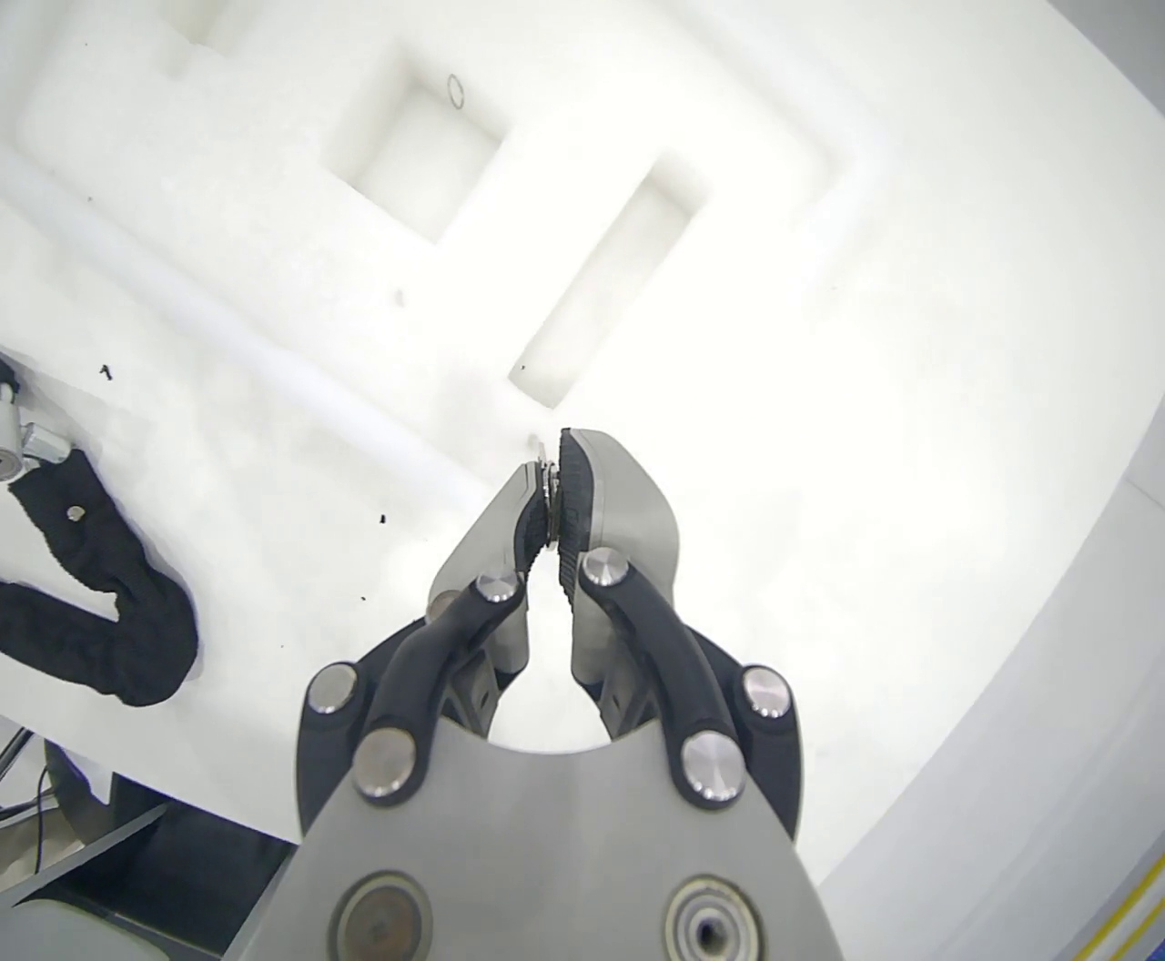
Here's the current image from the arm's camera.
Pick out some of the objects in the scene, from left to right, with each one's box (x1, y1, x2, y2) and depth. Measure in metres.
- small black plastic piece: [360, 582, 525, 806], 0.065 m
- small black plastic piece: [580, 564, 738, 810], 0.063 m

